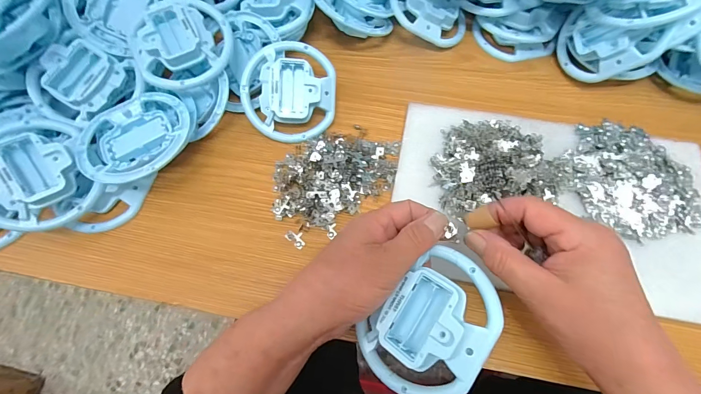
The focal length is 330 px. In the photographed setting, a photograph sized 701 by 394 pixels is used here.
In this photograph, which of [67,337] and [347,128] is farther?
[67,337]

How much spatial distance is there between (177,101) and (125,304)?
1045 mm

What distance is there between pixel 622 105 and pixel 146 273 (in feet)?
1.801

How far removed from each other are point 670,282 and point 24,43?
0.640m

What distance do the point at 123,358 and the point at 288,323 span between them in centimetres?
111.1

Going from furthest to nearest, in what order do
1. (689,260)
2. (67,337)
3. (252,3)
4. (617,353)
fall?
(67,337)
(252,3)
(689,260)
(617,353)

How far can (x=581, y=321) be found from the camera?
0.191 meters

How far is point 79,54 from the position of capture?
32.6 cm

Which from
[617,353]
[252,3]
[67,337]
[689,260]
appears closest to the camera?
[617,353]

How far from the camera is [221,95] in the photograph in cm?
34.3

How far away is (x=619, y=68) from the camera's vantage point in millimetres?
350

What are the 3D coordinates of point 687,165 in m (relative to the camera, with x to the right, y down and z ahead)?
(0.348, -0.032, 0.339)

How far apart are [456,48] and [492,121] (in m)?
0.124

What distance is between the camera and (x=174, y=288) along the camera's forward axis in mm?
306

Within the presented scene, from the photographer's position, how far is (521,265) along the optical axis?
211 millimetres

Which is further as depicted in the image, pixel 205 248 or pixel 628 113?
pixel 628 113

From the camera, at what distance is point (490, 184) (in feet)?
1.006

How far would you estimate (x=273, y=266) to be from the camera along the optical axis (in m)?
0.317

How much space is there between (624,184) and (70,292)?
4.934 ft

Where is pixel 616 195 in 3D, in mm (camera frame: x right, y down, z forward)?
(258, -1, 319)

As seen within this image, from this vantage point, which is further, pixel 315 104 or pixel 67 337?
pixel 67 337

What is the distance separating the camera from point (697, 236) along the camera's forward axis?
308mm

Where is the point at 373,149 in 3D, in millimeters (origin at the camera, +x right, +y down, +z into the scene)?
(24, -50, 350)
